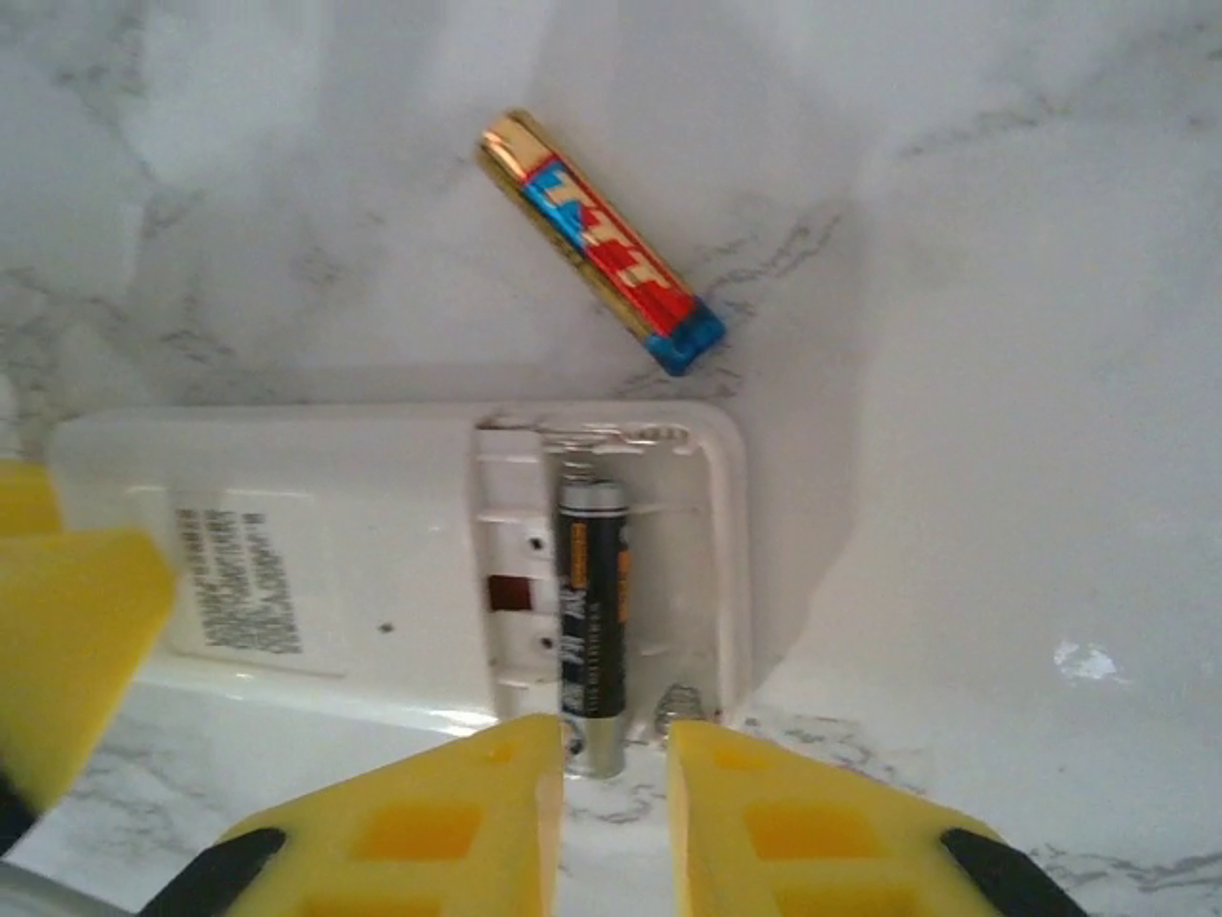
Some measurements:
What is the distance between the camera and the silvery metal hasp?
I don't see any silvery metal hasp in this image.

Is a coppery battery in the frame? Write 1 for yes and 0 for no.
1

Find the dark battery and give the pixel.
(594,612)

